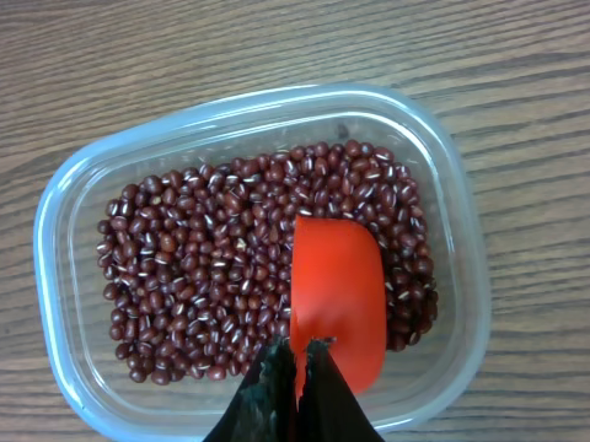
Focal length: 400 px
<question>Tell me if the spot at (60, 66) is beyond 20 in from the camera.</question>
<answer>no</answer>
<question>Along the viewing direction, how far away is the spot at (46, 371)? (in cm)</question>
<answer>23.6 cm</answer>
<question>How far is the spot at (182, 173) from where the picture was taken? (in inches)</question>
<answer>6.7 in</answer>
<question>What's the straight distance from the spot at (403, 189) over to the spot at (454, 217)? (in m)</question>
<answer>0.035 m</answer>
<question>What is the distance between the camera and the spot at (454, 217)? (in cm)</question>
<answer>12.5 cm</answer>
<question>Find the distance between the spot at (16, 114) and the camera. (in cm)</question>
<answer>24.3 cm</answer>
